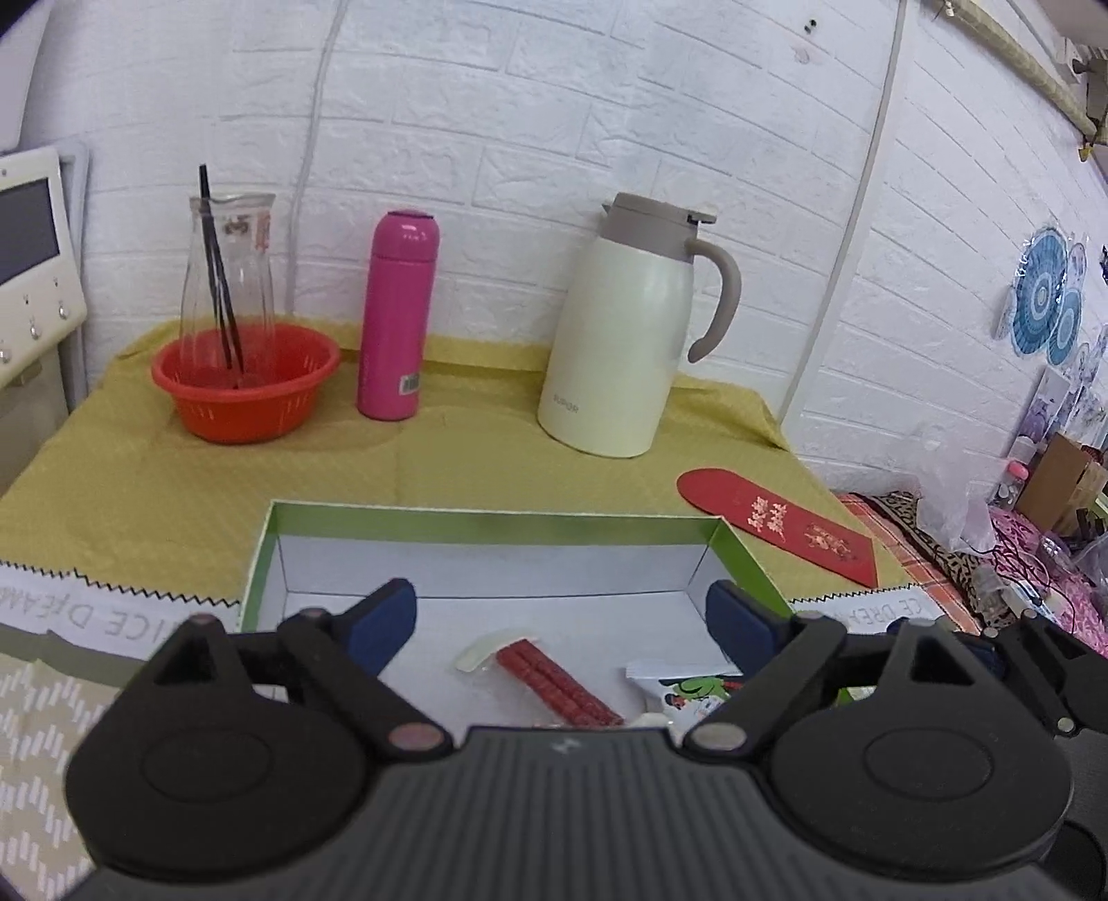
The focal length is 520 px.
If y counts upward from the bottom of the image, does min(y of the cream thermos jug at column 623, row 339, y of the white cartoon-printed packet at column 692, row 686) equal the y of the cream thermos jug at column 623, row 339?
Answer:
no
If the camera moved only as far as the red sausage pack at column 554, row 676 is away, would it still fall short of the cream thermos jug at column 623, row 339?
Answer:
yes
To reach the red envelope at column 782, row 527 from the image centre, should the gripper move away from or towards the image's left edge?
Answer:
away from
